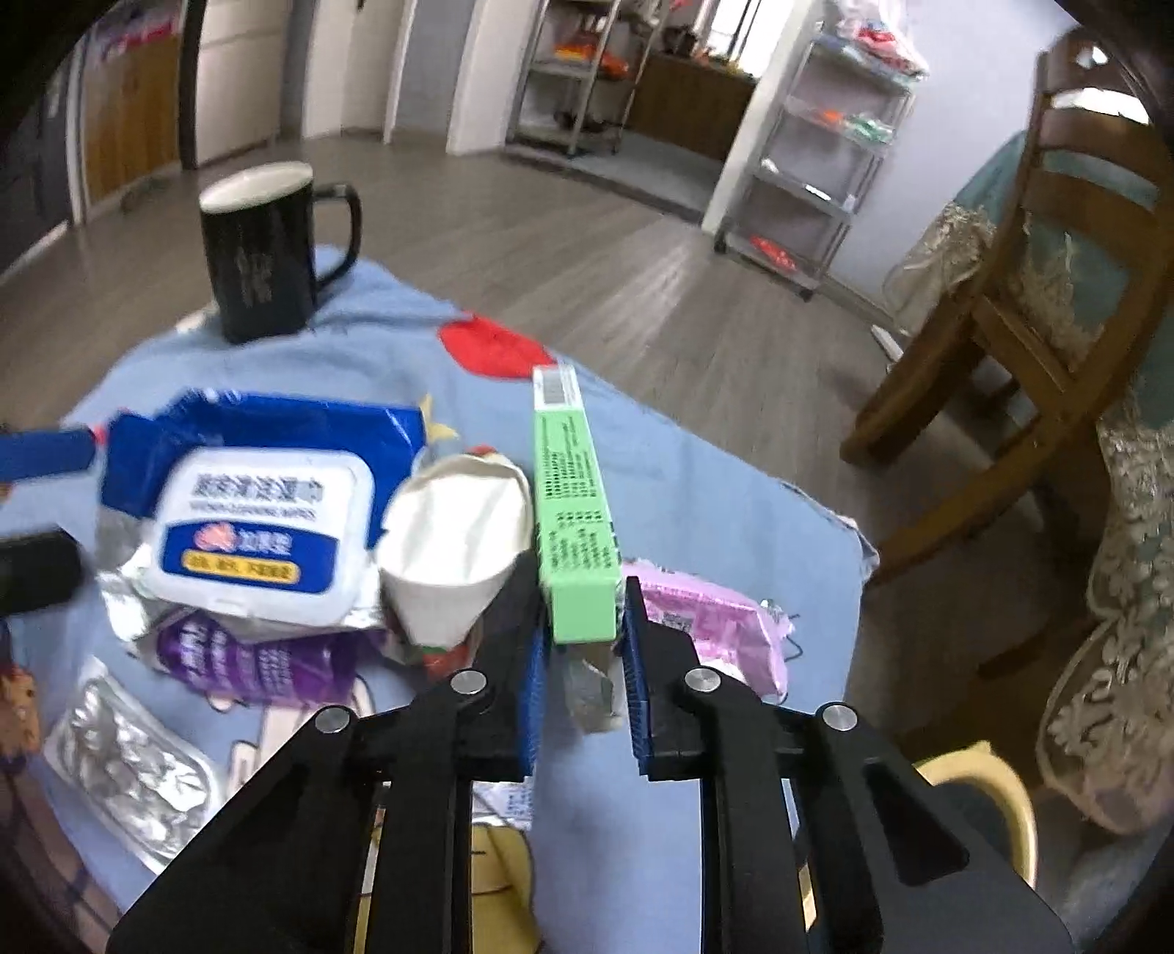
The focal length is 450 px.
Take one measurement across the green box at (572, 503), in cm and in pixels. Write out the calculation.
Real span ≈ 1.8 cm
Endpoints: (536, 506), (606, 502)
Apparent span = √((606 − 536)² + (506 − 502)²) = 70 px
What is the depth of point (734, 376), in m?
0.79
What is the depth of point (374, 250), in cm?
82.3
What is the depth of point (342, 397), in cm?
23.3
